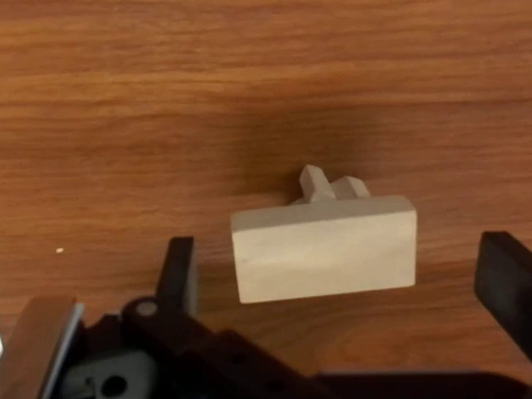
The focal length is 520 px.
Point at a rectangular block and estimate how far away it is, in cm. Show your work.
Location: (331, 247)
Endpoints: (234, 257), (416, 238)
Apparent span = sqrt((416 - 234)**2 + (257 - 238)**2) = 183 px
Actual span ~ 5.6 cm
Distance = focal length * actual span / apparent span = 520 * 5.6 / 183 = 15.9 cm
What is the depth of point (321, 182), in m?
0.185
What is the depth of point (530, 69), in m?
0.185
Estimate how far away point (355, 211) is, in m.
0.162
